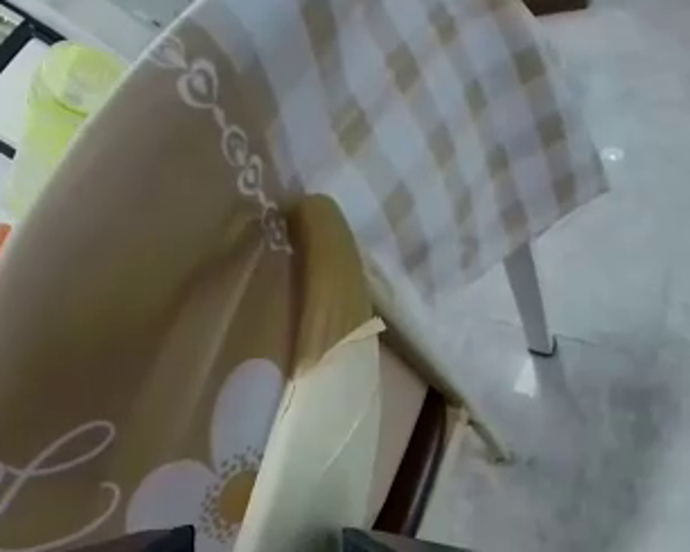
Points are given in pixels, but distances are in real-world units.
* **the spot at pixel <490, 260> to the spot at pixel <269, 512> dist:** 40.4 cm.
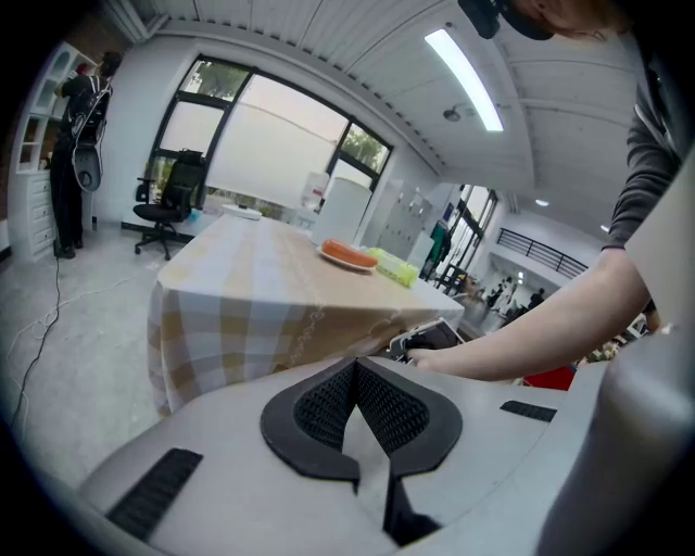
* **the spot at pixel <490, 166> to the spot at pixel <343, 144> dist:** 258.0 cm.
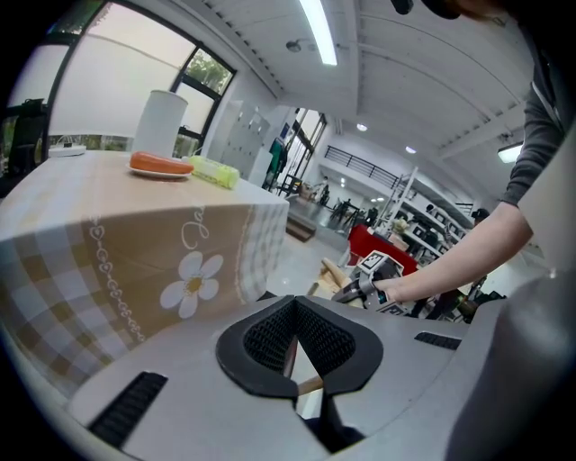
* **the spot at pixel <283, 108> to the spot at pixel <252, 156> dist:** 189.7 cm.
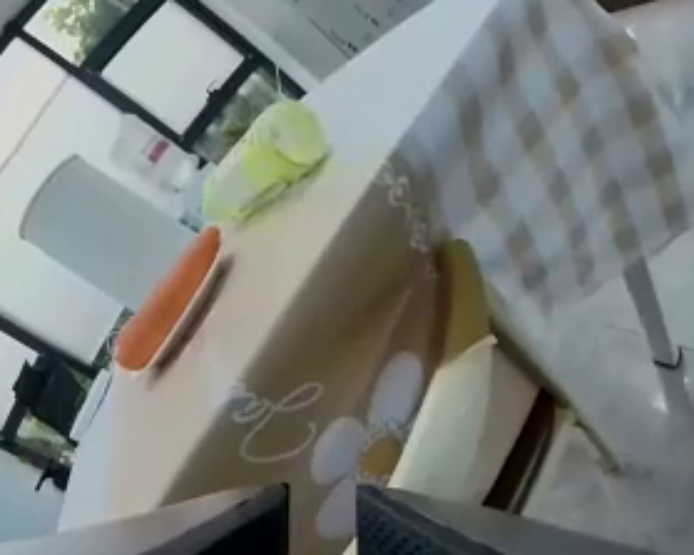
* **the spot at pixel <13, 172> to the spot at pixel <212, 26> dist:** 171.0 cm.
